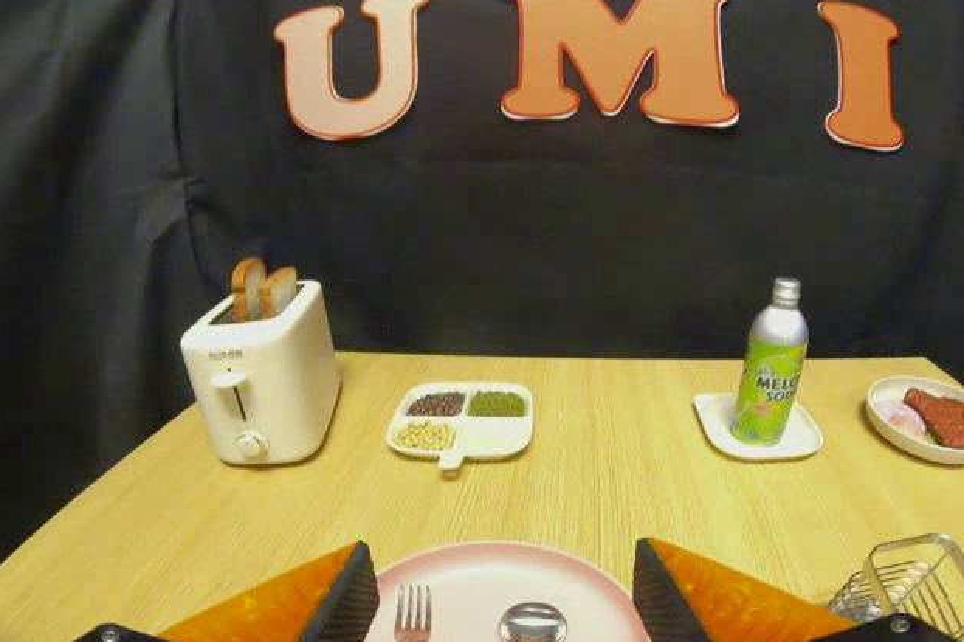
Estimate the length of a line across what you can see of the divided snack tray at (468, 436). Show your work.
Actual span ≈ 15.4 cm
Opposite edges: (388, 427), (532, 427)
Span in pixels = 532 - 388 = 144 px
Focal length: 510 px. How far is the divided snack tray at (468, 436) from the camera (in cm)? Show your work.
Depth = focal length × actual span / span in pixels = 510 × 15.4 / 144 = 54.5 cm
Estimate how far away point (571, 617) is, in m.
0.292
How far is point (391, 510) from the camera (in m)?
0.415
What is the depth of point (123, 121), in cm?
65.1
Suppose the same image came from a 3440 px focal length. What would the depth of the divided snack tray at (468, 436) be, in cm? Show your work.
Depth = focal length × actual span / span in pixels = 3440 × 15.4 / 144 = 367.9 cm
